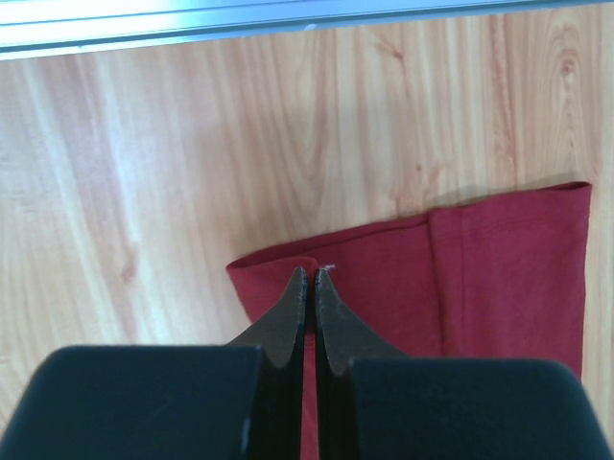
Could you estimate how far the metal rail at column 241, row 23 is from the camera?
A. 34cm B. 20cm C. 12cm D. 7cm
B
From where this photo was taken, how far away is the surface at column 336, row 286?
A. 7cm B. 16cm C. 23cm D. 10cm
C
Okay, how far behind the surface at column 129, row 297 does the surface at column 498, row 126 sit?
3cm.
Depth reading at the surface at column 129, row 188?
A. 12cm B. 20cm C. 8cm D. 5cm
B
